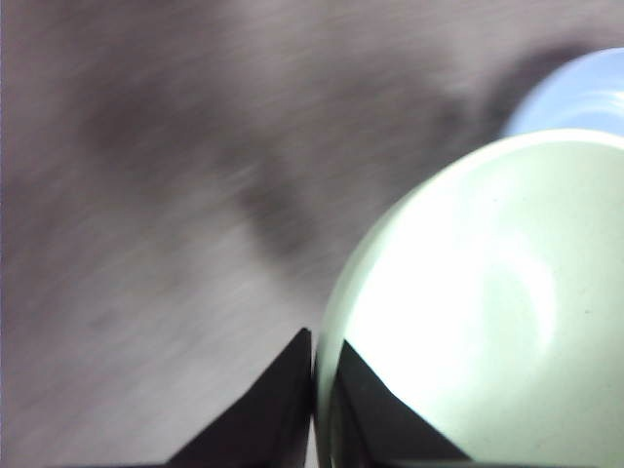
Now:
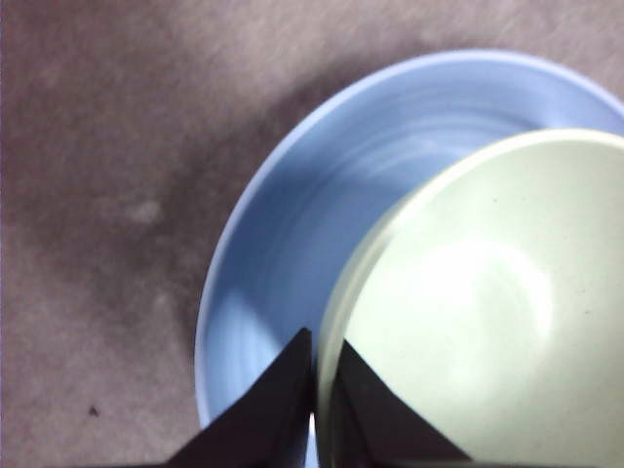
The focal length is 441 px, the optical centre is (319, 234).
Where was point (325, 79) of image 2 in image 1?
[554, 52]
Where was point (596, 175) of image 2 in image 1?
moved
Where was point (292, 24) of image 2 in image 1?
[545, 15]
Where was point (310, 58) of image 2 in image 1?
[549, 37]
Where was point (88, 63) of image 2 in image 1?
out of view
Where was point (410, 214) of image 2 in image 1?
moved
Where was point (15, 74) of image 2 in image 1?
out of view
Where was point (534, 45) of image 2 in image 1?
out of view
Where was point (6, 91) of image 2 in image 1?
out of view
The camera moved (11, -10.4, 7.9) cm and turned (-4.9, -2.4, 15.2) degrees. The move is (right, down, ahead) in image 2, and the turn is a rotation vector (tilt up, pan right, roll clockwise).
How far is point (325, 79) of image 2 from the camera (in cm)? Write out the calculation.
Match in image 1: (554, 52)
Lens distortion: small
With the camera's turn undone = (554, 52) rotated by (4.9, 2.4, -15.2) degrees = (524, -61)
Shift in x = 524 - 325 = 199 px
Pixels from centre = 524 - 319 = 205 px
Depth = (focal length · move right - pixels from centre · move ahead) / shift = (441 · 11 - 205 · 7.9) / 199 = (4851 - 1619.5) / 199 = 3231.5 / 199 = 16.2 cm
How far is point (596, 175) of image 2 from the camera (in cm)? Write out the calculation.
Match in image 1: it moved, so can't triangulate
Estimated depth ≈ 13.3 cm
